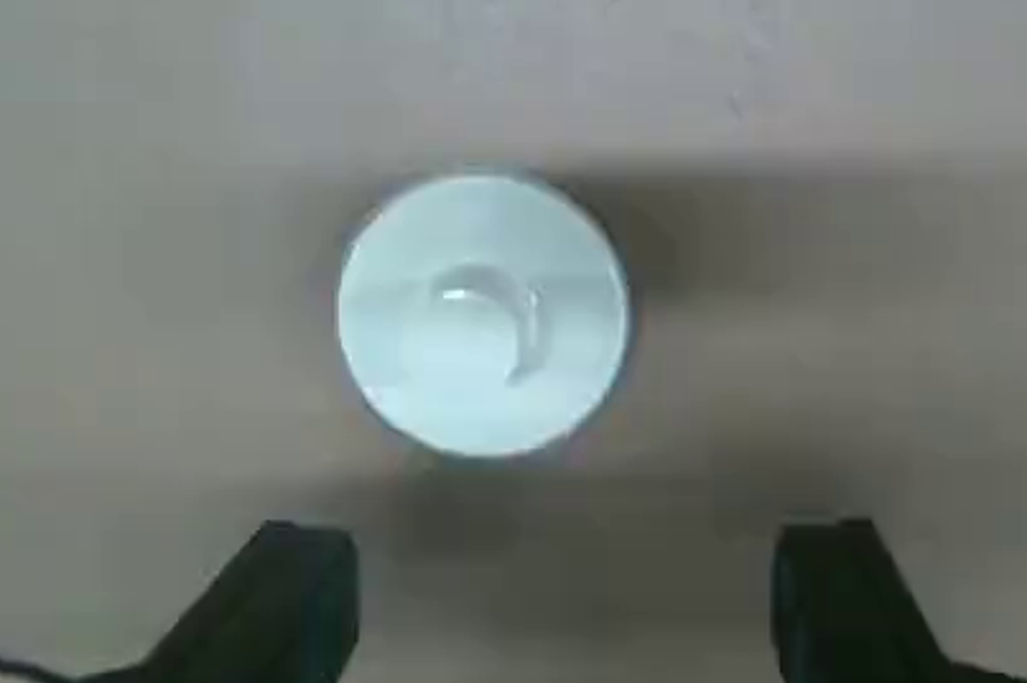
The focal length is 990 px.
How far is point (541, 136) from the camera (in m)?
0.204
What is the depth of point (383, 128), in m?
0.204
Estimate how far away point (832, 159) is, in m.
0.204
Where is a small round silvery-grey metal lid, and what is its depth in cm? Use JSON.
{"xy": [482, 289], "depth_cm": 19.8}
